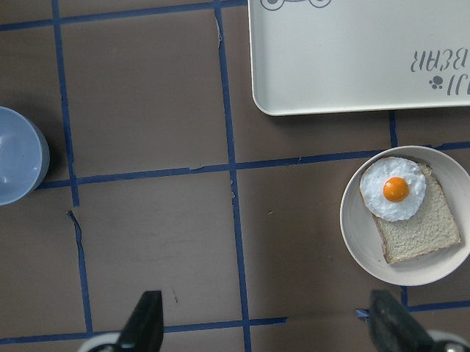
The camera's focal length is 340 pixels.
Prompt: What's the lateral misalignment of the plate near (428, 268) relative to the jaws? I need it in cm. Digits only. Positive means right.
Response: 26.2

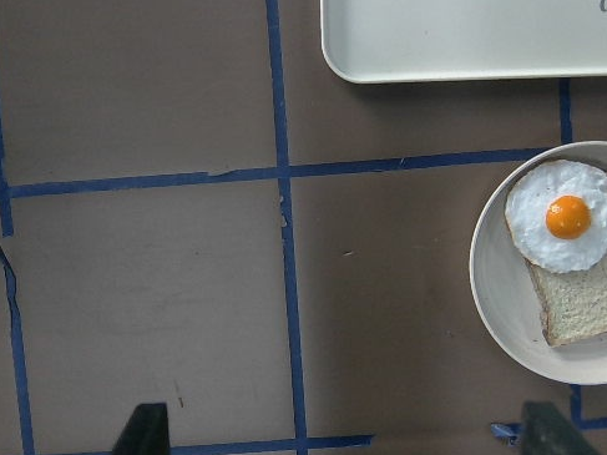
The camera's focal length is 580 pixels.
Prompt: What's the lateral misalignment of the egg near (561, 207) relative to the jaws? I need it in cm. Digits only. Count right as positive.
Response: 19.5

